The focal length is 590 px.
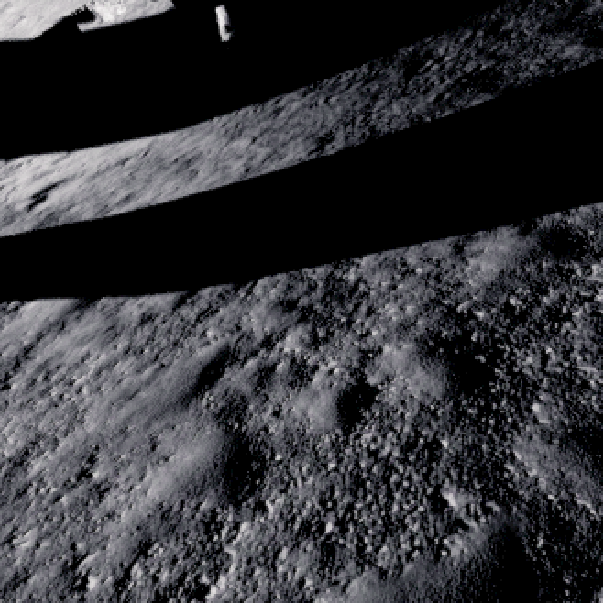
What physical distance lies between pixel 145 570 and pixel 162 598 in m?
0.33

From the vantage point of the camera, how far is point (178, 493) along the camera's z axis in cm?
477

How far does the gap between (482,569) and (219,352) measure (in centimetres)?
414

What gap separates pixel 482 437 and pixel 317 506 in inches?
52.4

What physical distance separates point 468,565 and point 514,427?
1245mm

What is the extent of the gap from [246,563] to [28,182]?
53.0 ft

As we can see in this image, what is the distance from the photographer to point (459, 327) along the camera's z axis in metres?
5.63

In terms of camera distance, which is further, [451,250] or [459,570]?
[451,250]

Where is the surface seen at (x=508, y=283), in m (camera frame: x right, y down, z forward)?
(2.11, -0.16, 6.00)

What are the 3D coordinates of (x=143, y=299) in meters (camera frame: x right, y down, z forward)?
(-2.38, 0.02, 8.95)

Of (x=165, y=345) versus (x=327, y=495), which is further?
(x=165, y=345)

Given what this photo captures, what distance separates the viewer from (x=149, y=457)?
536 cm

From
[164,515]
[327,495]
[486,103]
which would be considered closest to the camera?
[327,495]

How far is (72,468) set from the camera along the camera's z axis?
5.58 meters

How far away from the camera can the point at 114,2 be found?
30530 millimetres

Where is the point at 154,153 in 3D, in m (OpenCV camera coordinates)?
(-4.03, -3.98, 16.80)

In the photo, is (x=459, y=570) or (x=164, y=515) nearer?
(x=459, y=570)

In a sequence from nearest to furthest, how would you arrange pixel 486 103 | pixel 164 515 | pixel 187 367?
pixel 164 515 < pixel 187 367 < pixel 486 103

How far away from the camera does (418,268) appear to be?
22.7 feet

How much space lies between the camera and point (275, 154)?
44.3 feet

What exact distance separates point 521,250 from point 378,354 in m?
2.12

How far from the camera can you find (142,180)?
1492 centimetres

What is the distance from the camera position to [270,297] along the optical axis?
761cm
